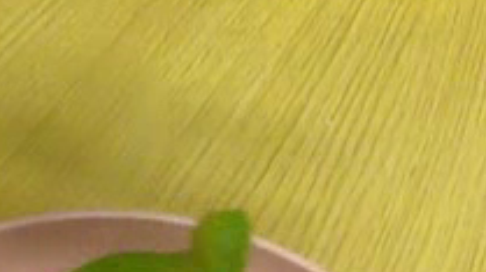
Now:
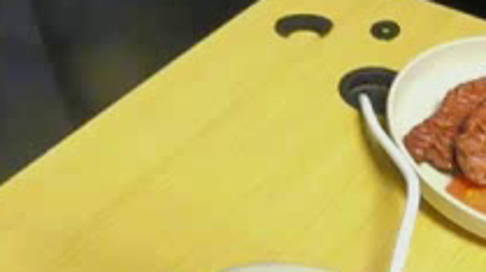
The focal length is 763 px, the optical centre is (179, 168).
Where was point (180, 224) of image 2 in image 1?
out of view
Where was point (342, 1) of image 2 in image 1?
out of view
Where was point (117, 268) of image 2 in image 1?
out of view
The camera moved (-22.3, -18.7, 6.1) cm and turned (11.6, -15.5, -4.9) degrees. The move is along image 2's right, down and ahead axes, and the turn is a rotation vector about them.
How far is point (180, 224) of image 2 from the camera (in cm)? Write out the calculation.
In image 1: out of view, so can't triangulate
Estimated depth ~ 44.3 cm
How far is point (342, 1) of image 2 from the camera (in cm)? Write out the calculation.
In image 1: out of view, so can't triangulate
Estimated depth ~ 66.7 cm
